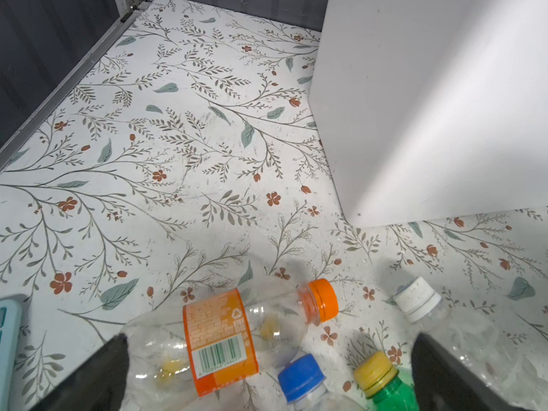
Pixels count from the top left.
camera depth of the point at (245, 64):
16.4 inches.
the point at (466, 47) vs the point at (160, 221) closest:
The point at (466, 47).
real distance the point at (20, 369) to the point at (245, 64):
15.7 inches.
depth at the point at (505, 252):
12.4 inches.
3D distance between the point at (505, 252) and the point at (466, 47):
10.4 inches.
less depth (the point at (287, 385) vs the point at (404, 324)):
The point at (287, 385).
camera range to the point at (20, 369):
8.6 inches.
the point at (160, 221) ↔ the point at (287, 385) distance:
7.1 inches.
